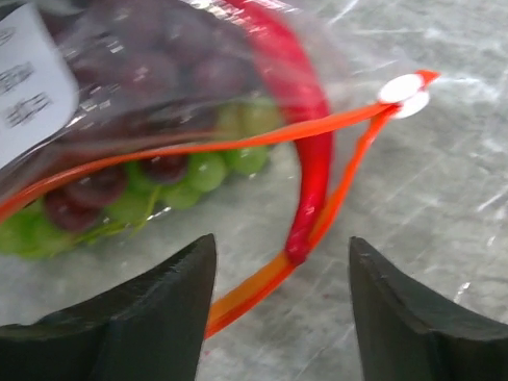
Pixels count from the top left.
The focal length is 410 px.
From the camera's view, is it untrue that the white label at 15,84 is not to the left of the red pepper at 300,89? Yes
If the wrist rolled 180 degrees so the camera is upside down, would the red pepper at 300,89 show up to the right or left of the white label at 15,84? Left
